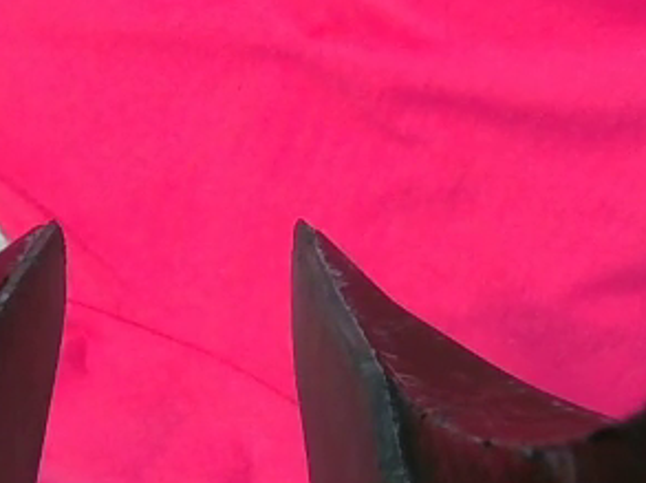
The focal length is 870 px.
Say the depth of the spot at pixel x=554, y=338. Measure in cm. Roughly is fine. About 31 cm.
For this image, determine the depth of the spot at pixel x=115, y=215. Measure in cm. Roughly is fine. Estimated at 30 cm.
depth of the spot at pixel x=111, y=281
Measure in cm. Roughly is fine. 30 cm.
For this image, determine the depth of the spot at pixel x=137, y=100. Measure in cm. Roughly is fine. That's 30 cm.
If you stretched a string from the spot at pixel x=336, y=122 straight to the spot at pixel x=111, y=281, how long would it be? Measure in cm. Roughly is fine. About 10 cm, straight-line.
